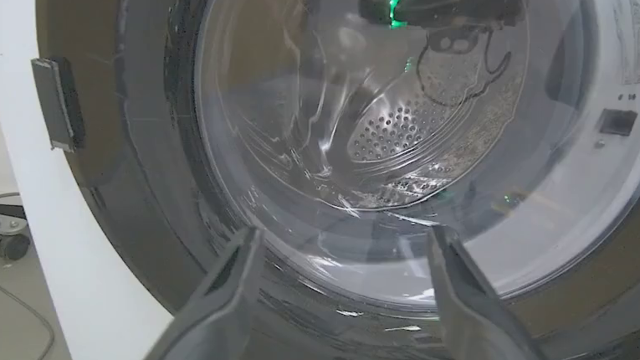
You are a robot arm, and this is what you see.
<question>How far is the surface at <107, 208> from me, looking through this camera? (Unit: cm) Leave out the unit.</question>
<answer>32.6</answer>
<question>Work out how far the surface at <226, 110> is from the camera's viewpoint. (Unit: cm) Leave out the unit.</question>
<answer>34.4</answer>
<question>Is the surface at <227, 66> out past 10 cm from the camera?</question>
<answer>Yes.</answer>
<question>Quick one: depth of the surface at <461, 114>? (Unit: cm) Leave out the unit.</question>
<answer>36.5</answer>
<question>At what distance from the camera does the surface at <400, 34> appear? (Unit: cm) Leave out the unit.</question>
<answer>33.8</answer>
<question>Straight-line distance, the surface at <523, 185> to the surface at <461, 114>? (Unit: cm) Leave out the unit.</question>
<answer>8.9</answer>
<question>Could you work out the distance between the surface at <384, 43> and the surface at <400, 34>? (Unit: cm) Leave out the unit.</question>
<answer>1.5</answer>
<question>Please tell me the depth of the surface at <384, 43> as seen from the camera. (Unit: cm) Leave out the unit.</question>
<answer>34.3</answer>
